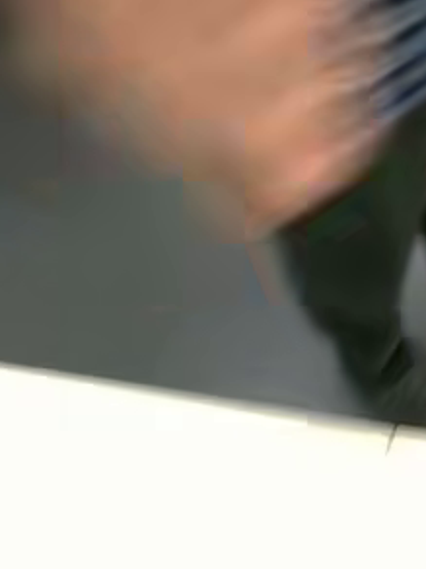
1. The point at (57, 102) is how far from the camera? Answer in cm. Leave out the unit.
196.4
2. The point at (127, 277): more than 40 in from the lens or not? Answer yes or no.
Yes
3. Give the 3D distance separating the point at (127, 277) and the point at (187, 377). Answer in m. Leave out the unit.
0.281
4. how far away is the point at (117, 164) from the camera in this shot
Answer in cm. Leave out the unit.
178.7
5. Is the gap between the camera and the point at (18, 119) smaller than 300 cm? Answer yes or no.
Yes
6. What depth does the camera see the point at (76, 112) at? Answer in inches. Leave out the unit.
75.8
